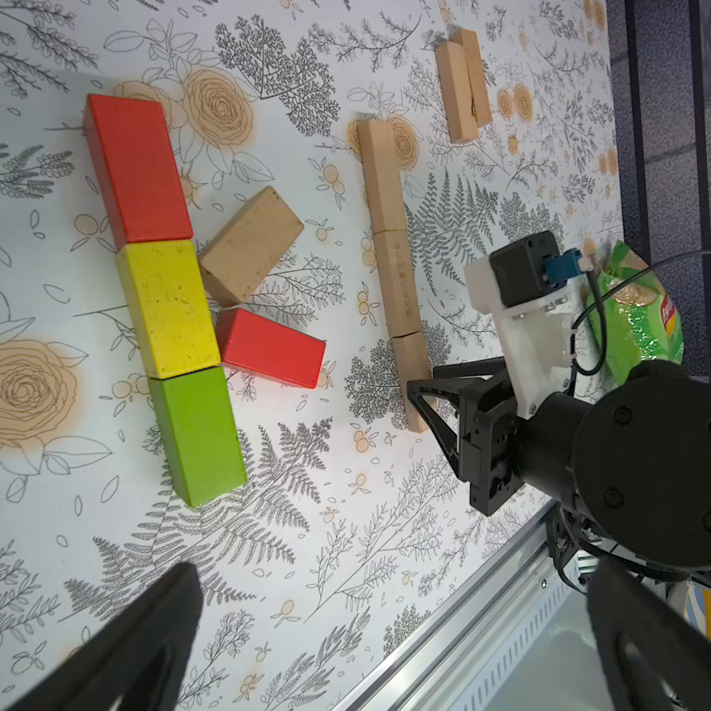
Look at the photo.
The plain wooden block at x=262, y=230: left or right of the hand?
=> Left!
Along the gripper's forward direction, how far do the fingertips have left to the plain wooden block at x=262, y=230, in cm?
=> That'd be 16 cm.
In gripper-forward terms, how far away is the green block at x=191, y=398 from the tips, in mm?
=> 102 mm along the approach axis.
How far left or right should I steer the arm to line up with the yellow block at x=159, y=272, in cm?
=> For the yellow block at x=159, y=272: 11 cm left.
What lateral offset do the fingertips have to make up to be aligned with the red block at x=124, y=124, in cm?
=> Looks like 12 cm left.
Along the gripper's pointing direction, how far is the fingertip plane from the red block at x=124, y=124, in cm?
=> The red block at x=124, y=124 is 14 cm ahead.
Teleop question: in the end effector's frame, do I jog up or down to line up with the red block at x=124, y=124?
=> It's up.
